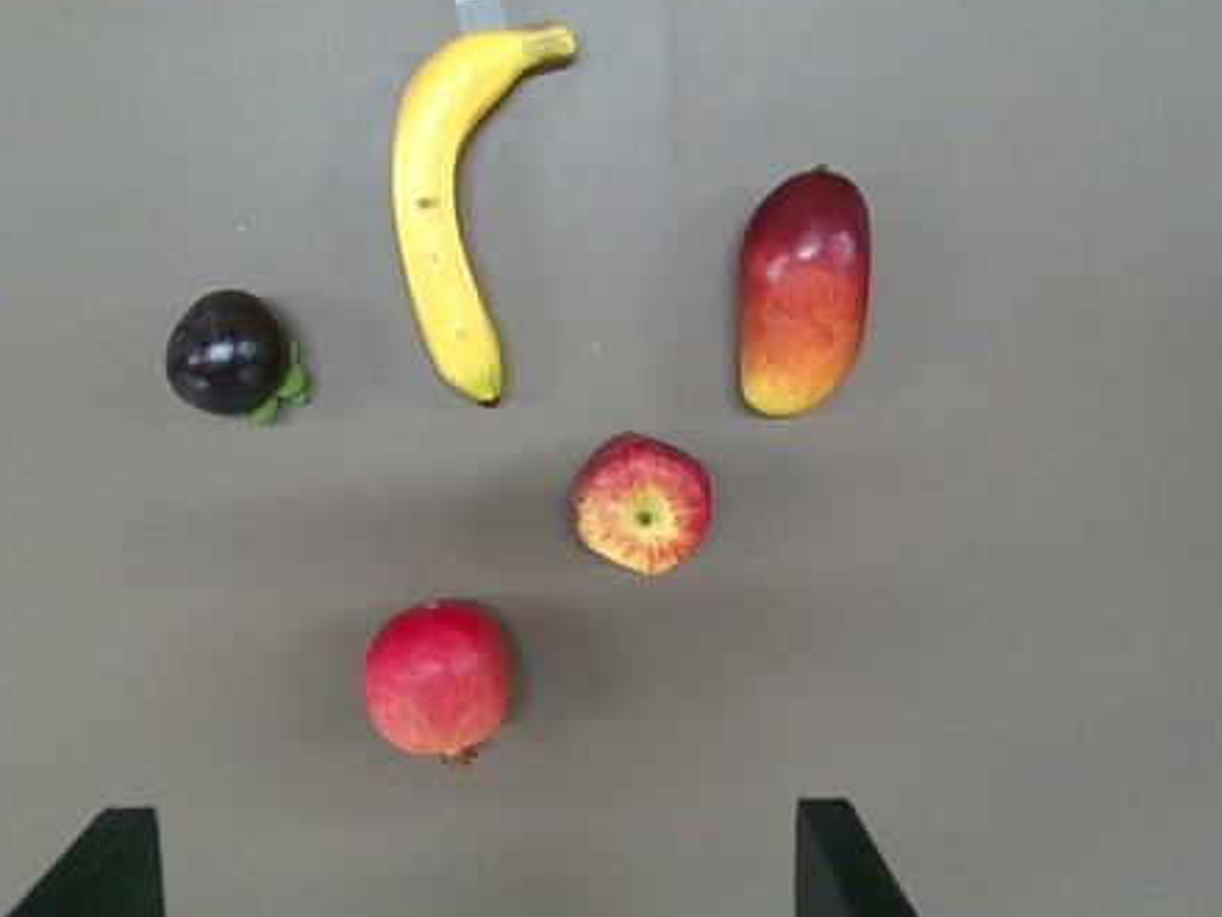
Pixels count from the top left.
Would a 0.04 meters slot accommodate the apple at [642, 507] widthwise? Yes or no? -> no
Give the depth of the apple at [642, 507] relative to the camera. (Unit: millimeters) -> 524 millimeters
